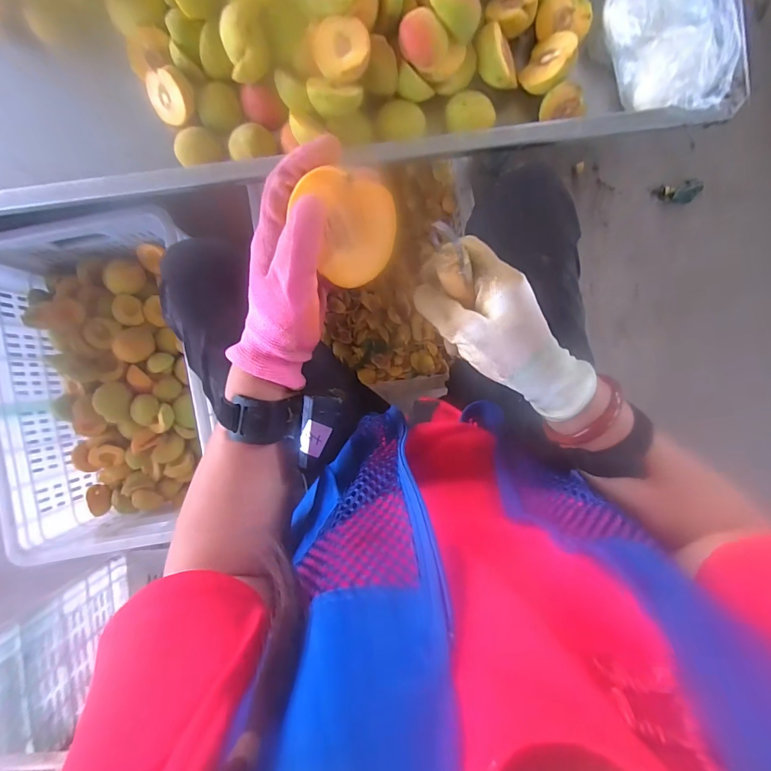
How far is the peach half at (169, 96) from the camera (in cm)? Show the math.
Edge pixels: (169, 64), (169, 125)
Actual size ≈ 7.3 cm
Size in pixels = 125 - 64 = 61 px
Focal length ≈ 410 px
Depth = focal length * actual size / size in pixels = 410 * 7.3 / 61 = 49.1 cm
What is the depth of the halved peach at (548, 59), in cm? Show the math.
Edge pixels: (569, 30), (532, 94)
Actual size ≈ 8.7 cm
Size in pixels = sqrt((569 - 532)^2 + (94 - 30)^2) = 74 px
Depth = focal length * actual size / size in pixels = 410 * 8.7 / 74 = 48.2 cm
